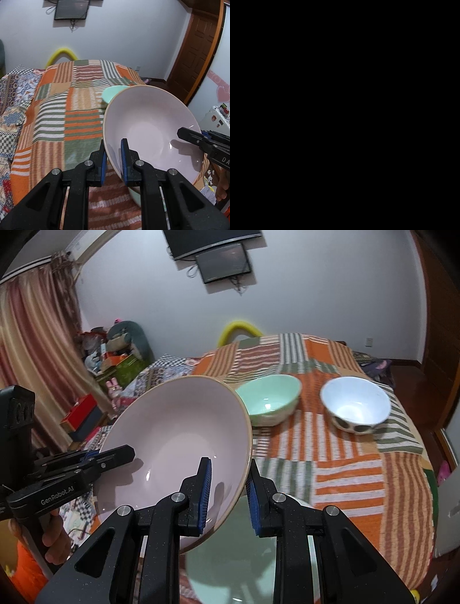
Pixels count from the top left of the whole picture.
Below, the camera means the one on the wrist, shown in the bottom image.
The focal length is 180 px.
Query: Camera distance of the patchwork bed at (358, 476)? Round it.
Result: I'd estimate 20 cm.
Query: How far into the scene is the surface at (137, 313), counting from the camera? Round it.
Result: About 139 cm.
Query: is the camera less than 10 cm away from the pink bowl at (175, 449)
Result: No.
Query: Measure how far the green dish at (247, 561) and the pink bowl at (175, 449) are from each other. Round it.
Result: Close to 18 cm.
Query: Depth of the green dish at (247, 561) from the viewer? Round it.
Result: Approximately 19 cm.
